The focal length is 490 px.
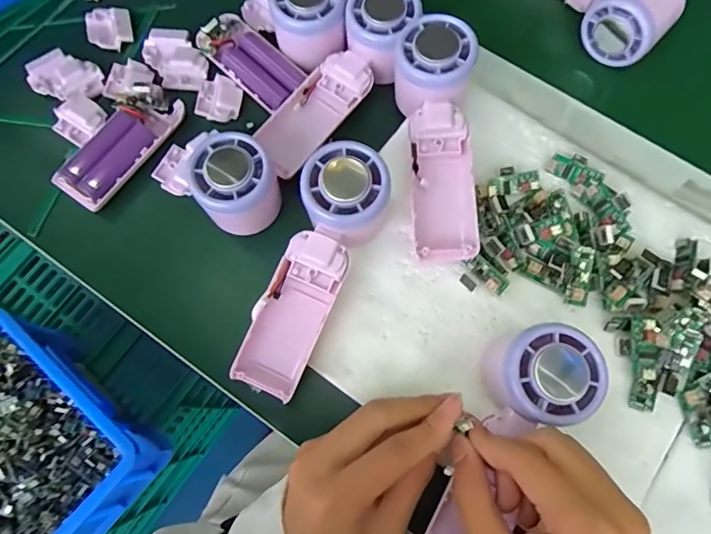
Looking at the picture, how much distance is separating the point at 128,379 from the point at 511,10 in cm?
63.8

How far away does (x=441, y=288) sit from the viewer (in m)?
0.338

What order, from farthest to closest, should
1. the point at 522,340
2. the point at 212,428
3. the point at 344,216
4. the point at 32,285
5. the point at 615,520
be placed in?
the point at 212,428
the point at 32,285
the point at 344,216
the point at 522,340
the point at 615,520

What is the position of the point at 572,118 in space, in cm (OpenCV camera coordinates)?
(17.4, -11.9, 39.1)

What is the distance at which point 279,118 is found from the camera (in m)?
0.367

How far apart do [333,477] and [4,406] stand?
46.0 cm

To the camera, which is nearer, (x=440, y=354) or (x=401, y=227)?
(x=440, y=354)

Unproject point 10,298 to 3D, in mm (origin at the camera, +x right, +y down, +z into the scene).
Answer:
(-487, 45, 690)

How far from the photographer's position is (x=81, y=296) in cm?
69.1

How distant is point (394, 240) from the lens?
35.3 centimetres

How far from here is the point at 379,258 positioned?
0.349 meters

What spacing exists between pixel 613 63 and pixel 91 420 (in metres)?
0.639

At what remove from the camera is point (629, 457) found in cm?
31.0

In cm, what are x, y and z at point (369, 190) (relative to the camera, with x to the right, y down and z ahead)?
(0.9, -4.7, 30.1)

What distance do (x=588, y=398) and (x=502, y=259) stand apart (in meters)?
0.107

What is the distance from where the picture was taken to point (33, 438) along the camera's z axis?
53.8cm

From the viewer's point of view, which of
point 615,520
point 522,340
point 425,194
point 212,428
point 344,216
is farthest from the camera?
point 212,428

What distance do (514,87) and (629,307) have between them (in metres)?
0.191

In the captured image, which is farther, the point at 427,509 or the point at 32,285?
the point at 32,285

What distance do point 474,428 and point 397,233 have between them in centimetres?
14.7

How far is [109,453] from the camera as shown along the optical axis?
573mm

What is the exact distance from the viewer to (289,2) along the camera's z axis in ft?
1.176

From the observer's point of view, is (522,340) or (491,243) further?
(491,243)
